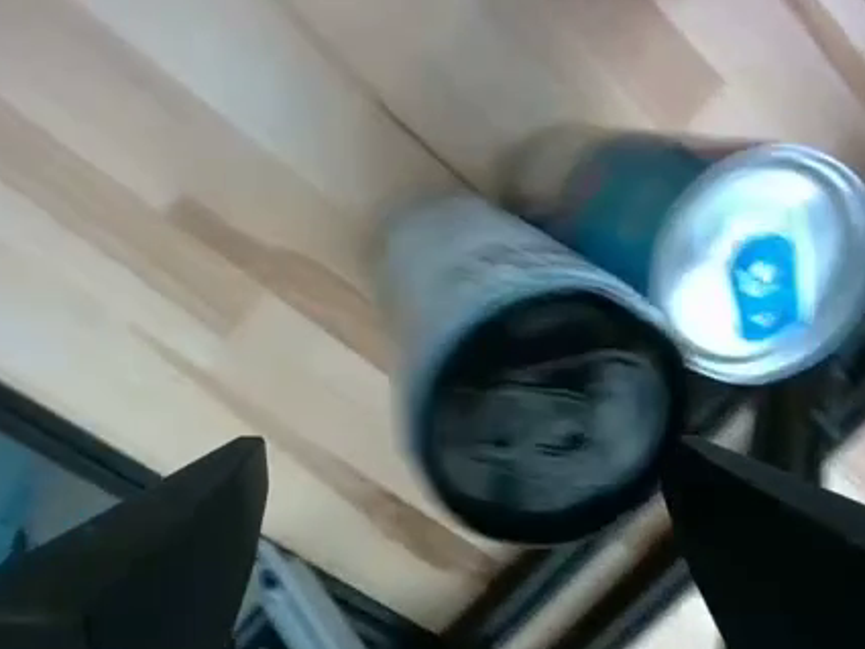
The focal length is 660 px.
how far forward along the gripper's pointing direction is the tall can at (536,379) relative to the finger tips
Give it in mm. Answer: The forward distance from the fingertips along the approach axis to the tall can at (536,379) is 18 millimetres.
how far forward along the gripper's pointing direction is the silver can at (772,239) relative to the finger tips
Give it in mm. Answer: The forward distance from the fingertips along the approach axis to the silver can at (772,239) is 46 millimetres.
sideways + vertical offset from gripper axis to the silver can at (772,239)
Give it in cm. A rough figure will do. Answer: The in-plane displacement from the gripper axis to the silver can at (772,239) amounts to 7 centimetres right and 3 centimetres up.
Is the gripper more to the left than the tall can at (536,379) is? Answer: yes
